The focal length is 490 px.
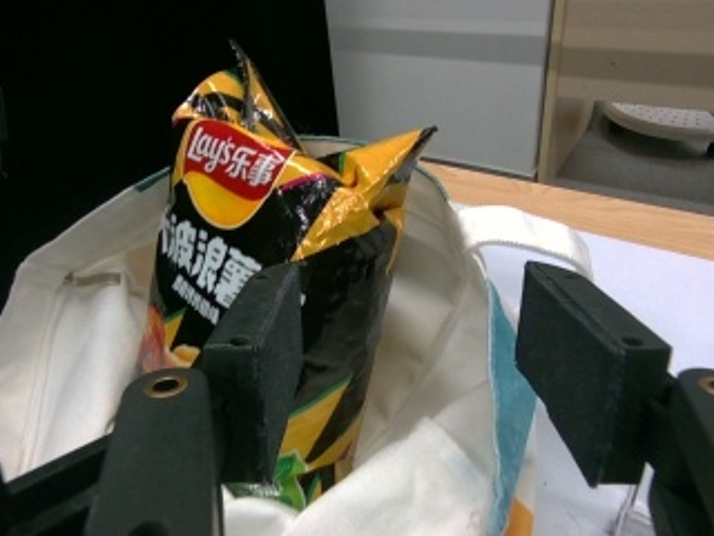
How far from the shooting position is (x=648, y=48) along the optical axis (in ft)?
3.781

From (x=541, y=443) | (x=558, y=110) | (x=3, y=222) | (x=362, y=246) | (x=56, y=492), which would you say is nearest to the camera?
(x=56, y=492)

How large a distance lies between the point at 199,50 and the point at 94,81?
29.8 centimetres

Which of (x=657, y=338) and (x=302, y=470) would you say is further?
(x=302, y=470)

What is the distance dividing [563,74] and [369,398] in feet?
4.292

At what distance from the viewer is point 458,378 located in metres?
0.251

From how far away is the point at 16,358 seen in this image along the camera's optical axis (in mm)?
277

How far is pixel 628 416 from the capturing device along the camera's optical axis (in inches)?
2.78

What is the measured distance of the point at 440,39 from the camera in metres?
1.400

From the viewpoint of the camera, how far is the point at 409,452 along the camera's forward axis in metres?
0.193

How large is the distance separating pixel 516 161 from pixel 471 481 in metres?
1.448

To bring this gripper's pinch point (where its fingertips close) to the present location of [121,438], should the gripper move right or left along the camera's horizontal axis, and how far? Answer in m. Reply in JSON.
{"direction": "left", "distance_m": 0.040}

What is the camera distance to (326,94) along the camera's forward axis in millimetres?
1427

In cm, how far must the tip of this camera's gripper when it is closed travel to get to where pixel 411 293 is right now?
16.9

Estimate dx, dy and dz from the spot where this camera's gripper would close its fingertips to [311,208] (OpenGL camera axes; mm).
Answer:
(-28, 30, -67)

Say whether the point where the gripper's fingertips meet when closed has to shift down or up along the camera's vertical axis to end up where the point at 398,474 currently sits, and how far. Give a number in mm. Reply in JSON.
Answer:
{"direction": "down", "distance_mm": 72}

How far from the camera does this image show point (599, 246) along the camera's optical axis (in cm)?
37.1

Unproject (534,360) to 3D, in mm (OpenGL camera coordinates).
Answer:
(35, -18, -95)

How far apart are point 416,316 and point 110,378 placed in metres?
0.172

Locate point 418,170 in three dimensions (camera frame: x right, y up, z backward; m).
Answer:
(0.031, 0.049, -0.245)

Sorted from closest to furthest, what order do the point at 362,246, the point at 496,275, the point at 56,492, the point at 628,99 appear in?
the point at 56,492 → the point at 362,246 → the point at 496,275 → the point at 628,99

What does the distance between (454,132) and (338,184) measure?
1.466 metres

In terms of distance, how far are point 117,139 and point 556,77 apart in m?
1.179

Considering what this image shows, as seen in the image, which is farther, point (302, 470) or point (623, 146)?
point (623, 146)

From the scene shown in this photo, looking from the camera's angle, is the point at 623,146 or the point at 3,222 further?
the point at 623,146

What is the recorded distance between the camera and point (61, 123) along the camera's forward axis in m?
1.143

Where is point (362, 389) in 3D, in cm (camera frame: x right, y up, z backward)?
(0.3, -5.3, -21.1)
